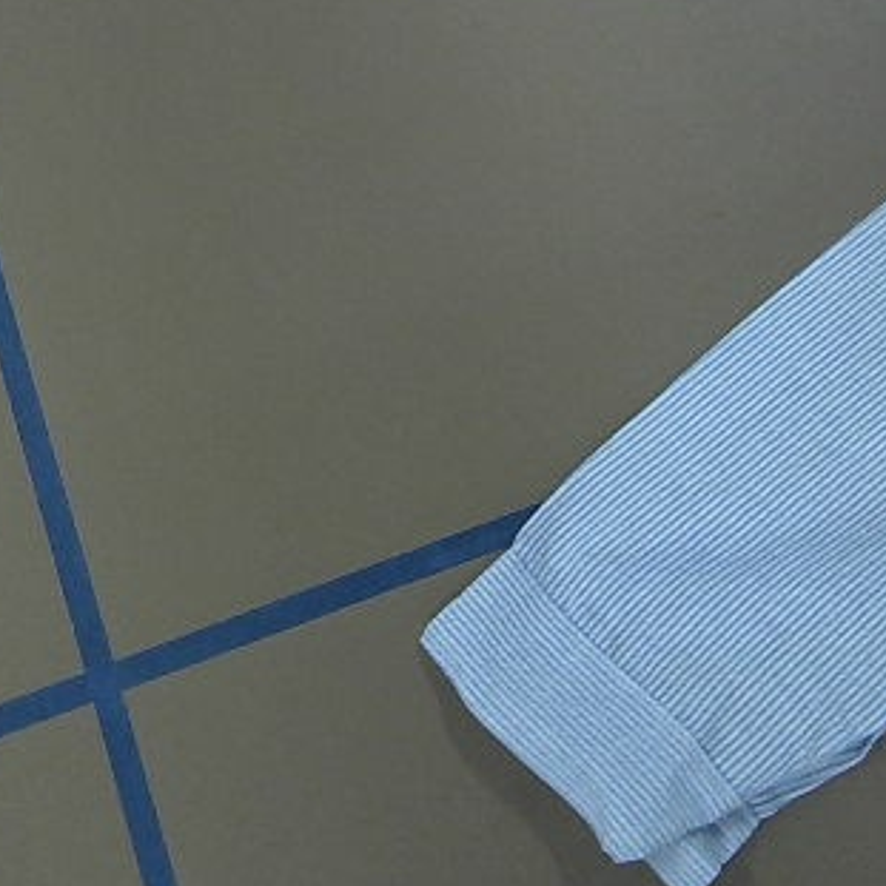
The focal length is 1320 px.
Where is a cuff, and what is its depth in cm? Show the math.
Location: (568, 710)
Opposite edges: (459, 595), (720, 866)
Apparent size = sqrt((720 - 459)^2 + (866 - 595)^2) = 376 px
True size ≈ 11.5 cm
Distance = focal length * true size / apparent size = 1320 * 11.5 / 376 = 40.4 cm
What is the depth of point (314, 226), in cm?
48.6
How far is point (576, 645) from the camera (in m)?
0.436
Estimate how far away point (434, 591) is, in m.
0.448
